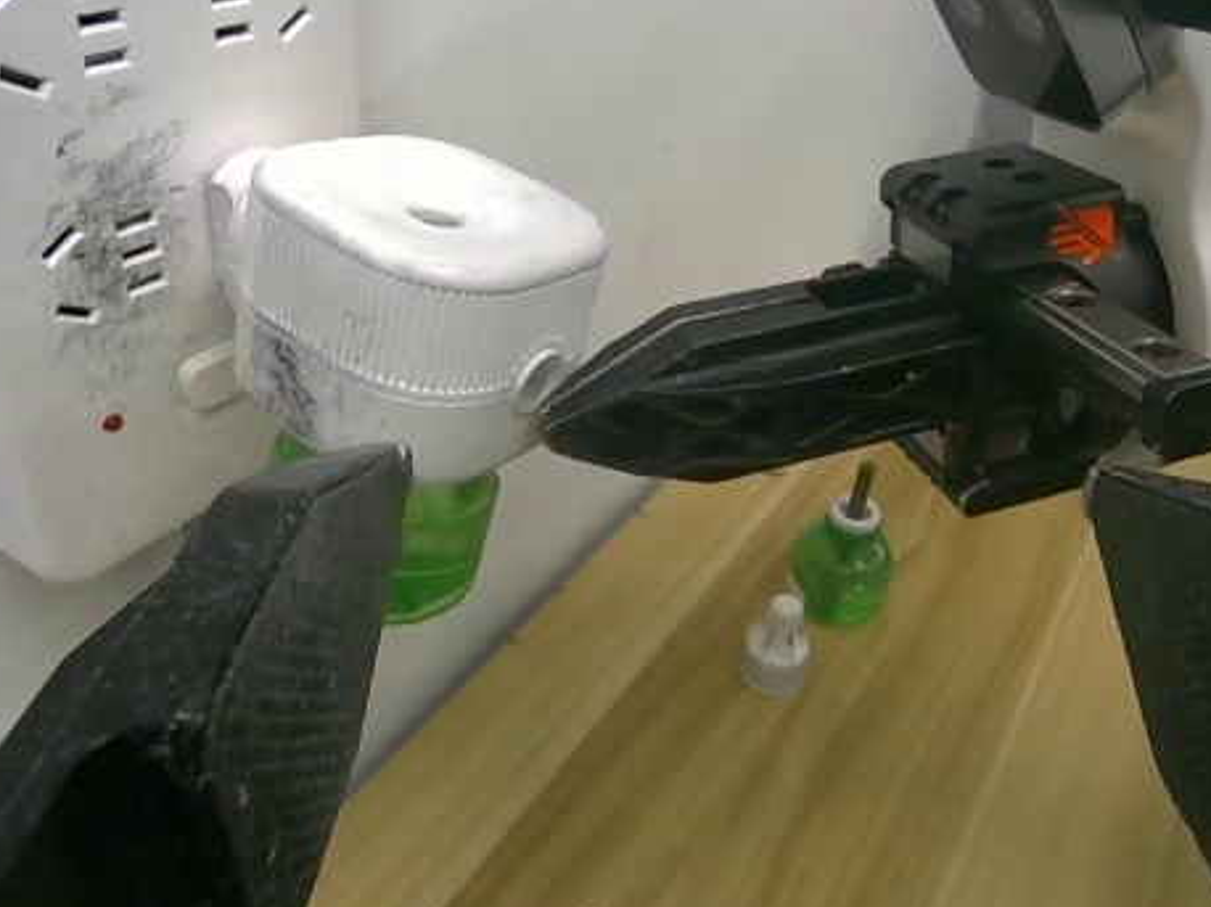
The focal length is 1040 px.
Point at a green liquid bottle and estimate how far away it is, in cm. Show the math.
Location: (844, 559)
Edges: (795, 560), (885, 538)
Apparent size = sqrt((885 - 795)^2 + (560 - 538)^2) = 93 px
Actual size ≈ 3.7 cm
Distance = focal length * actual size / apparent size = 1040 * 3.7 / 93 = 41.4 cm
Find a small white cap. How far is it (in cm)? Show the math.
Location: (778, 646)
Edges: (777, 596), (777, 696)
Apparent size = 696 - 596 = 100 px
Actual size ≈ 3.7 cm
Distance = focal length * actual size / apparent size = 1040 * 3.7 / 100 = 38.5 cm
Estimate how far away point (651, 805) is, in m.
0.345
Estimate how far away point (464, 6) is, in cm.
26.4
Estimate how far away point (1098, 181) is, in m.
0.186
